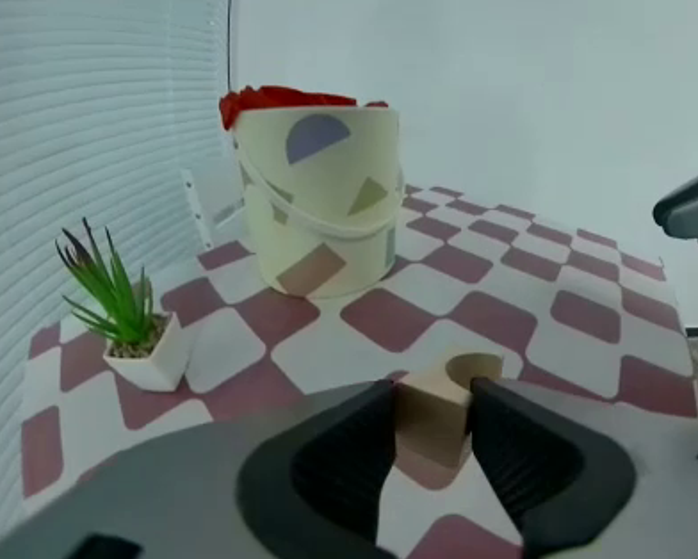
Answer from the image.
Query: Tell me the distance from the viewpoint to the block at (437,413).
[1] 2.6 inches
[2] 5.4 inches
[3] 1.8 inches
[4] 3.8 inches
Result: 4
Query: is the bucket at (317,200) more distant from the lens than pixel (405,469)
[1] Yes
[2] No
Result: 1
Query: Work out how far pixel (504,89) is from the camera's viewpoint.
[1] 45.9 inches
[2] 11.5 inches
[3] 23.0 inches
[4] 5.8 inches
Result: 3
